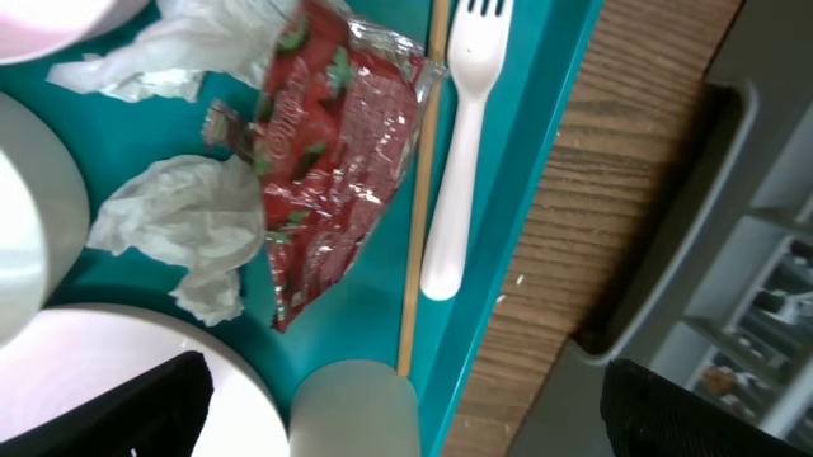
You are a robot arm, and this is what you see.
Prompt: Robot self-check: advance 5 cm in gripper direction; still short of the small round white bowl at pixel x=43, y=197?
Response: Yep.

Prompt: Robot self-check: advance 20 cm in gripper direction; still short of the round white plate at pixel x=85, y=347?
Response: Nope.

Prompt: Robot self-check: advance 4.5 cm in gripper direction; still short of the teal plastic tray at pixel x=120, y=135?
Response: Yep.

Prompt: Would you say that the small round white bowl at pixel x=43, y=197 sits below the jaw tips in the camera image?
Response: Nope.

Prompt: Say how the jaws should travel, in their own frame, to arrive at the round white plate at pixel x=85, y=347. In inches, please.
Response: 6.4 in to the left; 2.9 in down; 3.5 in forward.

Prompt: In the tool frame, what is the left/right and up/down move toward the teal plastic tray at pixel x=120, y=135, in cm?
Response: 12.5 cm to the left; 3.1 cm up.

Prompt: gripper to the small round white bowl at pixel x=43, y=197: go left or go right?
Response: Left.

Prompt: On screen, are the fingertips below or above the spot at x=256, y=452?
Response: Above.

